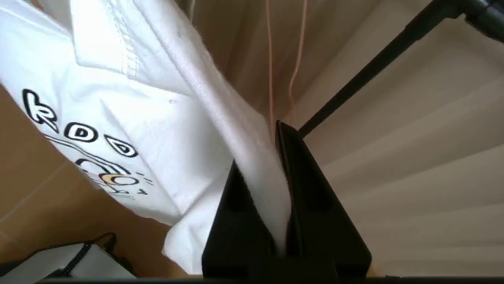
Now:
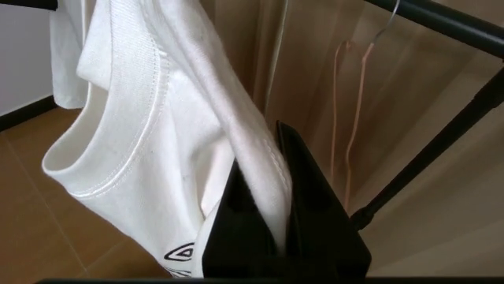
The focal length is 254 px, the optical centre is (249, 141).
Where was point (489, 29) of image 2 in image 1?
out of view
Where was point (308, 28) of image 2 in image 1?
out of view
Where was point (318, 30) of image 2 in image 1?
out of view
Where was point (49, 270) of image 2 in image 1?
out of view
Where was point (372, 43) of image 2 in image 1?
out of view
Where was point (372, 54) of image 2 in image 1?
out of view
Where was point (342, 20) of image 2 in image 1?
out of view
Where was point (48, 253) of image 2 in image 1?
out of view
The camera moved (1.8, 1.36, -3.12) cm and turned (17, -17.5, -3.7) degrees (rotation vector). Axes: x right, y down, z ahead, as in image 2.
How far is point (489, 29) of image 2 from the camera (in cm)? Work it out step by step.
Same point in image 1: out of view, so can't triangulate
Depth by eye ≈ 21.8 cm
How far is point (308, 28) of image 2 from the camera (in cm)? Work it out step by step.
Same point in image 1: out of view, so can't triangulate
Depth by eye ≈ 59.6 cm
